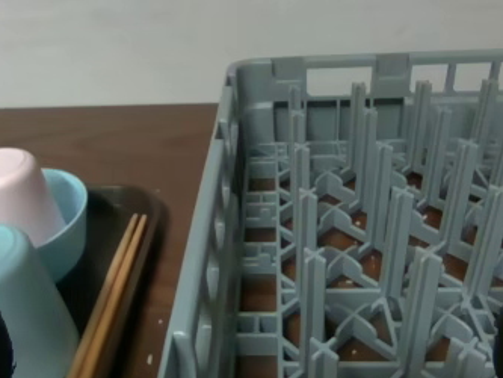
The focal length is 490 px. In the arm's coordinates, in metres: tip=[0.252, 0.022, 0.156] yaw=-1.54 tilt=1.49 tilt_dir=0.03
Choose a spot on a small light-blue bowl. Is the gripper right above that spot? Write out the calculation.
Small light-blue bowl: pixel (65, 212)
Going straight down, the gripper lands: below the picture
Error right in the picture ≈ -0.147 m
Error up in the picture ≈ 0.246 m
Picture right, in the arm's axes = (cos(yaw), sin(yaw)) = (cos(-1.54), sin(-1.54)) = (0.031, -1.000)
Picture up, in the arm's axes = (-sin(yaw), cos(yaw)) = (1.000, 0.031)
Move = error right × picture right + error up × picture up = -0.147 × (0.031, -1.000) + 0.246 × (1.000, 0.031) = (0.241, 0.155) m
Goal = tip + move = (0.252, 0.022) + (0.241, 0.155) = (0.493, 0.177) m
Length of the move = √(0.241² + 0.155²) = 0.287 m
Lined up (within 0.02 m)? 0.287 ≥ 0.02, so no
